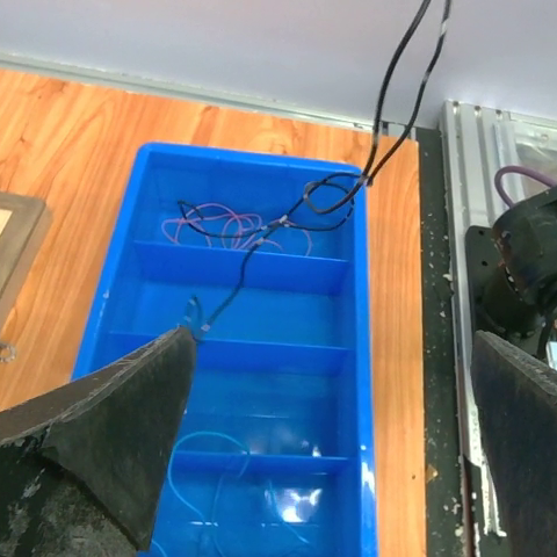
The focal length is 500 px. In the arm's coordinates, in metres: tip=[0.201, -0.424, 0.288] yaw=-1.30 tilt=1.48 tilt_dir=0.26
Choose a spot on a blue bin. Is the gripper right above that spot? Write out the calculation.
Blue bin: pixel (276, 501)
Going straight down, the gripper lands at: (289, 505)
Offset right in the image: about -0.010 m
Offset up in the image: about 0.003 m
Image right, in the arm's axes = (cos(yaw), sin(yaw)) = (cos(-1.30), sin(-1.30)) = (0.267, -0.964)
Image up, in the arm's axes = (-sin(yaw), cos(yaw)) = (0.964, 0.267)
Move = offset right * image right + offset up * image up = -0.010 * (0.267, -0.964) + 0.003 * (0.964, 0.267) = (0.000, 0.010) m
New position = tip + move = (0.201, -0.424) + (0.000, 0.010) = (0.201, -0.414) m
Distance to move = sqrt(0.000^2 + 0.010^2) = 0.010 m
Lined up (within 0.02 m)? 0.010 < 0.02, so yes
